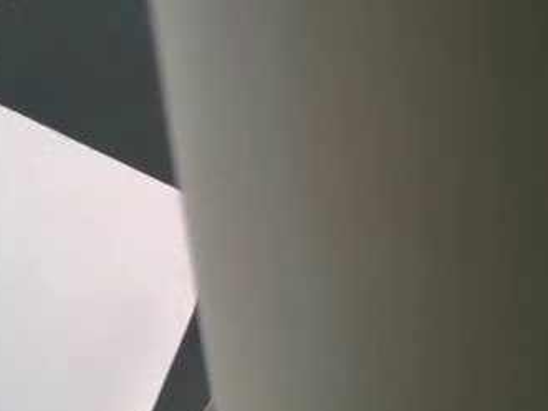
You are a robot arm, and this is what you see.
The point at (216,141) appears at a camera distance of 0.055 metres.
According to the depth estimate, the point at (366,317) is 0.049 metres from the camera.
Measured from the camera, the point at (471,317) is 0.046 metres away.
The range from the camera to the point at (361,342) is 0.050 metres.
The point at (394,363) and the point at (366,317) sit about 0.004 metres from each other.
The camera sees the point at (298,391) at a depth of 0.054 metres.
